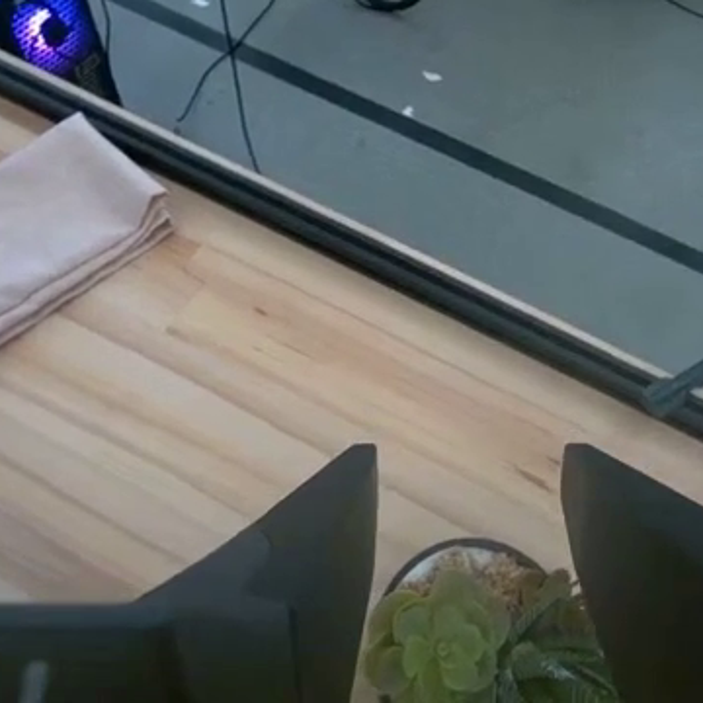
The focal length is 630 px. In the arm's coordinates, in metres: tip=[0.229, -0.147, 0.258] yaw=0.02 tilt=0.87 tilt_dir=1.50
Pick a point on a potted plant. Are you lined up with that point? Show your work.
Potted plant: pixel (483, 637)
Spot straight below the gripper: (392, 610)
Offset right in the picture: about 0.041 m
Offset up in the picture: about -0.011 m
Picture right, in the arm's axes = (cos(yaw), sin(yaw)) = (cos(0.02), sin(0.02)) = (1.000, 0.020)
Picture up, in the arm's axes = (-sin(yaw), cos(yaw)) = (-0.020, 1.000)
Move = offset right * picture right + offset up * picture up = 0.041 * (1.000, 0.020) + (-0.011) * (-0.020, 1.000) = (0.041, -0.010) m
Goal = tip + move = (0.229, -0.147) + (0.041, -0.010) = (0.270, -0.157) m
Length of the move = sqrt(0.041^2 + (-0.010)^2) = 0.042 m
Lined up (within 0.02 m)? 0.042 >= 0.02, so no
